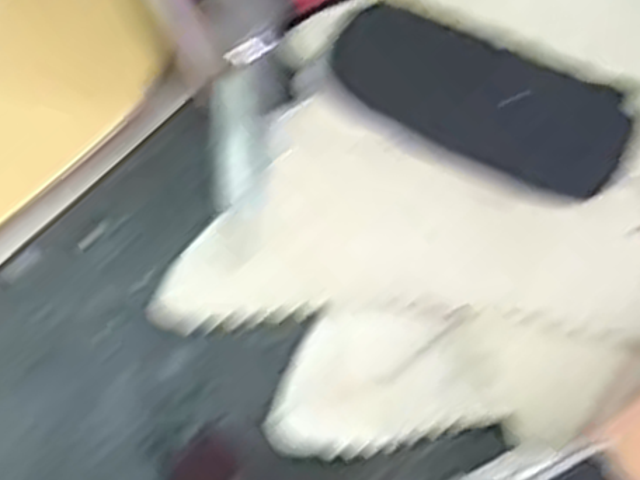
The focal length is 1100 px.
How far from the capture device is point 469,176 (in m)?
0.378

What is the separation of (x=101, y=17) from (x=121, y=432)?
13.4 cm

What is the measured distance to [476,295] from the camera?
14.05 inches

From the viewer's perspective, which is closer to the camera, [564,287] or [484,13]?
[564,287]

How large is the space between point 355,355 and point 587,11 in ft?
0.537

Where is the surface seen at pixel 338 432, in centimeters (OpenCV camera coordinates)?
(0.5, 5.7, 33.0)

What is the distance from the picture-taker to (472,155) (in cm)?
38.1

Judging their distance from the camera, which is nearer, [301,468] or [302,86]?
[301,468]

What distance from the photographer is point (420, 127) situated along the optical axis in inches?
15.16

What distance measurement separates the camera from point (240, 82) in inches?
14.93

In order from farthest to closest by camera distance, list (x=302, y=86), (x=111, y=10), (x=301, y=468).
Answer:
(x=302, y=86), (x=111, y=10), (x=301, y=468)

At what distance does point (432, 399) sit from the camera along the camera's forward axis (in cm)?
34.4

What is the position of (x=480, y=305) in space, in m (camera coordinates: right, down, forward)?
(0.049, 0.021, 0.356)

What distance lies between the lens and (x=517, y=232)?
0.366 m

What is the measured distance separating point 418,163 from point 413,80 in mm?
34

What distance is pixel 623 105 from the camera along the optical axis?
1.299 ft

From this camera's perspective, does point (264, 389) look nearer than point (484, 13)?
Yes

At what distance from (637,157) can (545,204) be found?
1.52 inches

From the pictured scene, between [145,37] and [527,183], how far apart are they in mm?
134

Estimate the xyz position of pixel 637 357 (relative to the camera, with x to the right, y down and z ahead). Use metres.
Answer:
(0.094, 0.035, 0.348)

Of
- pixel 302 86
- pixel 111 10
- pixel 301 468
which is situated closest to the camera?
pixel 301 468

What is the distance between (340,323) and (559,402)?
69 millimetres

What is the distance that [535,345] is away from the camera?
13.80 inches
